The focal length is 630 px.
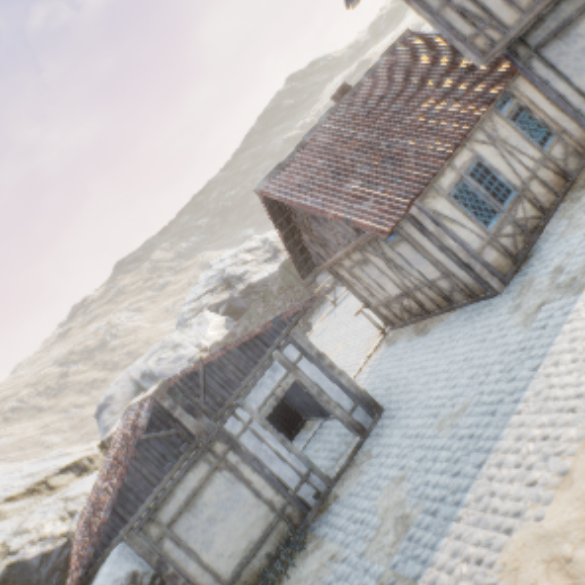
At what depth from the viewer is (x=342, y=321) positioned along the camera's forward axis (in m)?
28.2

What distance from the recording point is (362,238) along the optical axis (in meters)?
16.6

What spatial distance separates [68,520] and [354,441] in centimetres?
1393

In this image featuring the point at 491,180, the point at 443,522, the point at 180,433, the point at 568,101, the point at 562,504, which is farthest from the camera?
the point at 491,180

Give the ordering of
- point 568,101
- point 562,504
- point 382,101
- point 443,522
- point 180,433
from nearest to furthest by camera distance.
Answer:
point 562,504, point 443,522, point 568,101, point 180,433, point 382,101

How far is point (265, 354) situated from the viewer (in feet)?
50.2

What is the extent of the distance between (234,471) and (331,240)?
22.1 ft

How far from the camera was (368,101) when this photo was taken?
58.3ft

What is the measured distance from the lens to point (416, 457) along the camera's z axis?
12.9m

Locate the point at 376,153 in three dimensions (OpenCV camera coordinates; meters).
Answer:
(2.17, -3.71, 16.21)

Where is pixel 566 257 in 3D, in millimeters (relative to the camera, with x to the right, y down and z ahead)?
(5734, -825, 13552)

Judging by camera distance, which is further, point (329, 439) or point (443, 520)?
point (329, 439)

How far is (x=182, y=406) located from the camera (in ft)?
47.1

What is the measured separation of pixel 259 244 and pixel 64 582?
29.0 m

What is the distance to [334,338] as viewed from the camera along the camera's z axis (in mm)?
26843

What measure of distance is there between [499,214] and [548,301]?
11.1 ft

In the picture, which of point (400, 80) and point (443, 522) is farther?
point (400, 80)

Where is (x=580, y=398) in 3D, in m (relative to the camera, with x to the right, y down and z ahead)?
(4.19, 1.46, 9.74)

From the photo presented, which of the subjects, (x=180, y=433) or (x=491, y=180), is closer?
(x=180, y=433)

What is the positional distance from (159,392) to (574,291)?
876cm

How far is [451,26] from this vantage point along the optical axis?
12.6m

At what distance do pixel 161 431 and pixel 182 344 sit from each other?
2354 cm

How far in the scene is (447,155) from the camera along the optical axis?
15.3 metres
